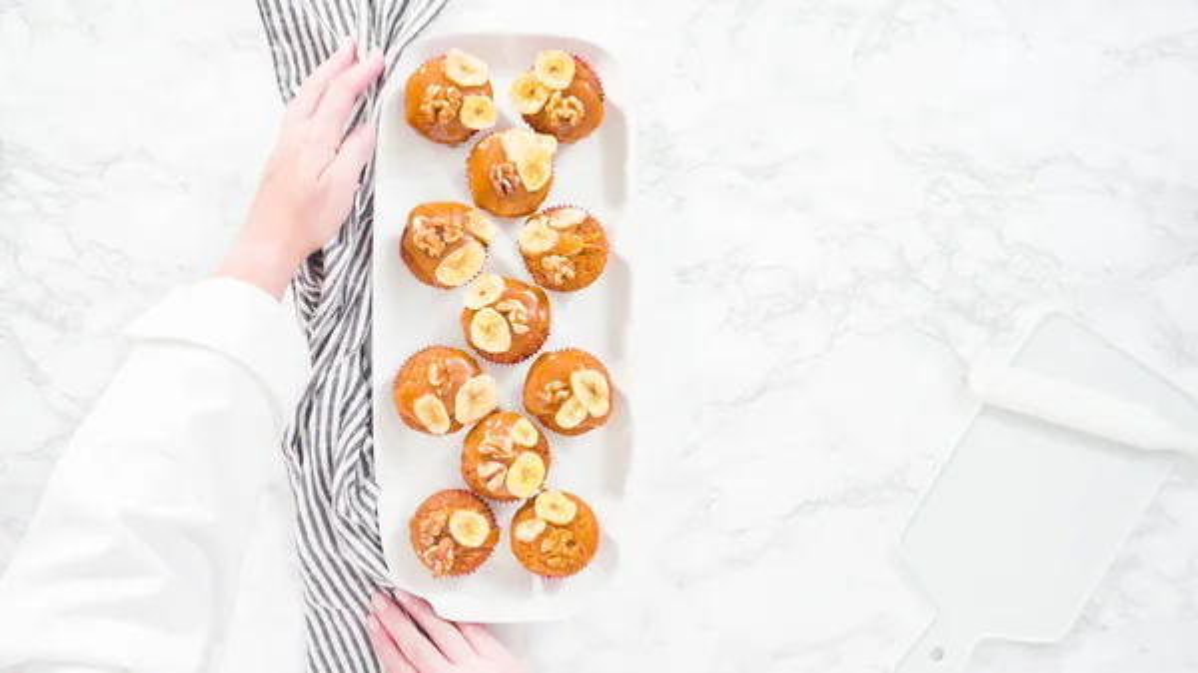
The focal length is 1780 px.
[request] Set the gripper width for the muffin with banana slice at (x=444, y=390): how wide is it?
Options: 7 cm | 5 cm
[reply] 7 cm
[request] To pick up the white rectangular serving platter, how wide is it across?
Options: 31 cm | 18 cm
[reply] 18 cm
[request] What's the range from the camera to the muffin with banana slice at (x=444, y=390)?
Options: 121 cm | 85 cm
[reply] 121 cm
